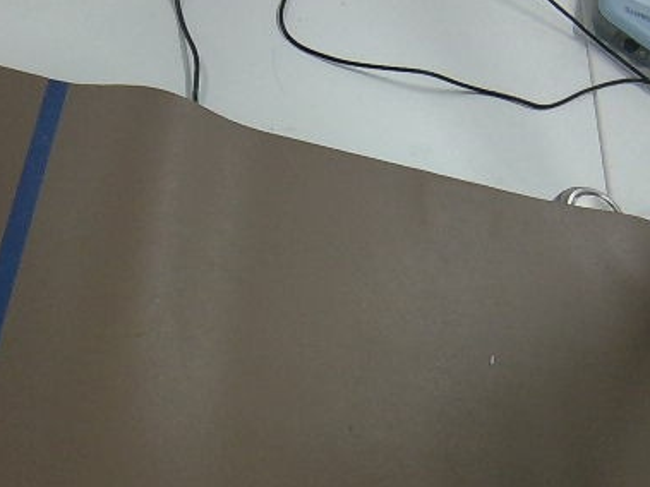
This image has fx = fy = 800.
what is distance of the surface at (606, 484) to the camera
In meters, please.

0.388 meters

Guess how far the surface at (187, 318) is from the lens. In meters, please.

0.363 meters

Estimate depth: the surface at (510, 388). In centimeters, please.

39.9 centimeters

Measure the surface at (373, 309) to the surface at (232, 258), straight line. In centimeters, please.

7.5 centimeters

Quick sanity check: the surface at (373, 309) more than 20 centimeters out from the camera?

yes

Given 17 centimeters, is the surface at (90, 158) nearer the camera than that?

no

